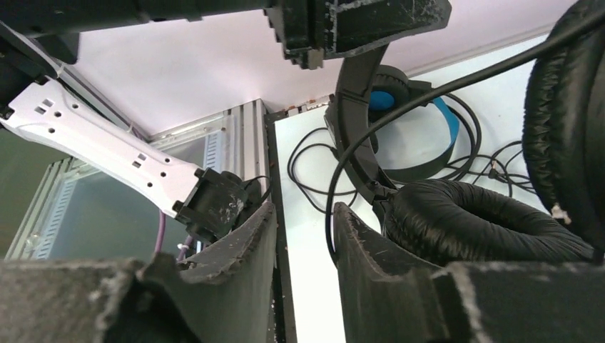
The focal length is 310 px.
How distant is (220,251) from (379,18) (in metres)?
0.138

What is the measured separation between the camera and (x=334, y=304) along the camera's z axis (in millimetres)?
394

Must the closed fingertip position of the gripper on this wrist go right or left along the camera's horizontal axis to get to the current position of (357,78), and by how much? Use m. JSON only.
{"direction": "right", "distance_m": 0.031}

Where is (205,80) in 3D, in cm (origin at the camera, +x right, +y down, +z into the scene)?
(-19.9, -18.4, 61.5)

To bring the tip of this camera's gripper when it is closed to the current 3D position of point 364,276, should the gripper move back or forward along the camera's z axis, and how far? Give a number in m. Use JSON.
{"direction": "back", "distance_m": 0.078}

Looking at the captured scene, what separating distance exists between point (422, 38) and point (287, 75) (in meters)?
0.275

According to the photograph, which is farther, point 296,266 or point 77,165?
point 77,165

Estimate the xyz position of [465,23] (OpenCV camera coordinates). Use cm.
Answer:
(30.4, -28.2, 57.7)

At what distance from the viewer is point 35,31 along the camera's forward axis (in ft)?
0.391

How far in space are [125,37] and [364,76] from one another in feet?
1.711

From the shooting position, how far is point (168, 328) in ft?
0.145

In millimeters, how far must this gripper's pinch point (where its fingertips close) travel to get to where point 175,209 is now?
253

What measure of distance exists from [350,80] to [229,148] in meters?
0.465

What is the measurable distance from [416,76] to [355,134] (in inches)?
19.10

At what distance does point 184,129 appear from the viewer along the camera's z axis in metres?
0.689

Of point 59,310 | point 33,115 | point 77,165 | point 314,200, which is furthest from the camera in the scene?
point 77,165

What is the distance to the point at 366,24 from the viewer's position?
15.7 centimetres

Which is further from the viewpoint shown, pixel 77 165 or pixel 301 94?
pixel 77 165

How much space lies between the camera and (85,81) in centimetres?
58.2

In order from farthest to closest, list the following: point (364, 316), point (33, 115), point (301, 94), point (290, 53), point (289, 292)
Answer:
point (301, 94) → point (289, 292) → point (33, 115) → point (290, 53) → point (364, 316)

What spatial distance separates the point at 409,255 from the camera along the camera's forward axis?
0.083 metres

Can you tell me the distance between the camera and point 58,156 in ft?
2.576

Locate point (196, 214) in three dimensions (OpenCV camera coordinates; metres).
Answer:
(-0.127, 0.049, 0.358)

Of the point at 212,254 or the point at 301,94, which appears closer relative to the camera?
the point at 212,254

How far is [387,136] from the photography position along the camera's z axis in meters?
0.512

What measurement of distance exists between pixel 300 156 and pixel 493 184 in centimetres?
30.0

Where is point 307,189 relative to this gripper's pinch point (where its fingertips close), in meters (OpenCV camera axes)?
(0.004, 0.011, 0.354)
